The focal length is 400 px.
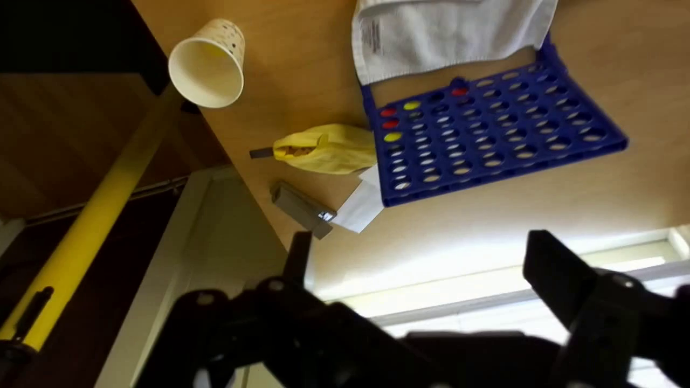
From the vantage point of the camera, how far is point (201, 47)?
21.21 inches

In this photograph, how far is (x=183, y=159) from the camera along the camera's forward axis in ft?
5.66

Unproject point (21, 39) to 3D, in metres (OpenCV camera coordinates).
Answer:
(-1.042, -0.504, 1.267)

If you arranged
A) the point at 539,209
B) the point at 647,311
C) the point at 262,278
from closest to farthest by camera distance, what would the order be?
the point at 647,311, the point at 539,209, the point at 262,278

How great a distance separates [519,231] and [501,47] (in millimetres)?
457

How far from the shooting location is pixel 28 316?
0.65 meters

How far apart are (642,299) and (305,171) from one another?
657 mm

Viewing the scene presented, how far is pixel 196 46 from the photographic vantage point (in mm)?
523

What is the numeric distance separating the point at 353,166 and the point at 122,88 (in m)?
1.16

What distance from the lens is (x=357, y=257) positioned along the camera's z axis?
3.050 ft

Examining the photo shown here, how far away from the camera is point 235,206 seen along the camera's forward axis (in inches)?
56.92

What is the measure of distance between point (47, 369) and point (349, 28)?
1381 millimetres

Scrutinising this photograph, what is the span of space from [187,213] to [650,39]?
143.6 centimetres

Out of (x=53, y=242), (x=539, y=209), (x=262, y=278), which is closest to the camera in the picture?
(x=539, y=209)

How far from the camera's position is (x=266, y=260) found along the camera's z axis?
119.6cm

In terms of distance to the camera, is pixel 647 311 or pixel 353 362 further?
pixel 647 311

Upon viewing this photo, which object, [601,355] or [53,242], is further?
[53,242]

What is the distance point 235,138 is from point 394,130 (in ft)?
0.96

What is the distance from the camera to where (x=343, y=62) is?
598 mm

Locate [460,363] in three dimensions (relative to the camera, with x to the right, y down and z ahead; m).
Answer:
(0.025, 0.037, 0.087)

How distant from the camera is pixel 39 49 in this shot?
1.29 m

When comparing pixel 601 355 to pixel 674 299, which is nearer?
pixel 601 355

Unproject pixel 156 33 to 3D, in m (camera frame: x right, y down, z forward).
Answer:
(-0.273, -0.232, 0.564)
